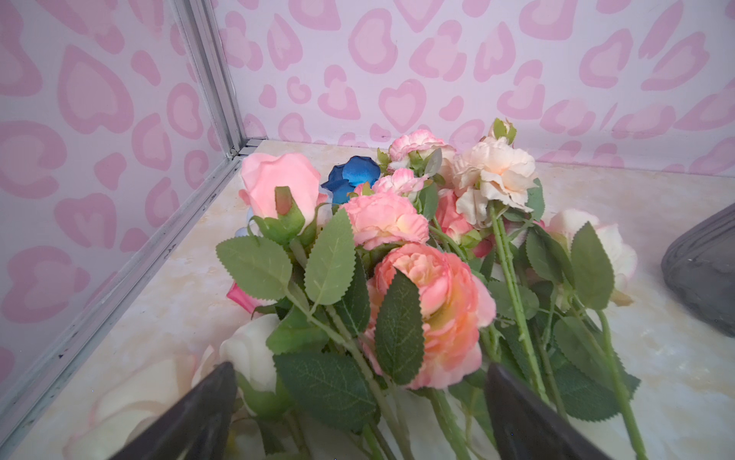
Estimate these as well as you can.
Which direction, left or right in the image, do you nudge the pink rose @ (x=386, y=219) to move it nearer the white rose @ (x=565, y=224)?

right

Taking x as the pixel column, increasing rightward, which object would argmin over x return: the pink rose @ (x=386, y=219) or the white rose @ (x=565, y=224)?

the pink rose

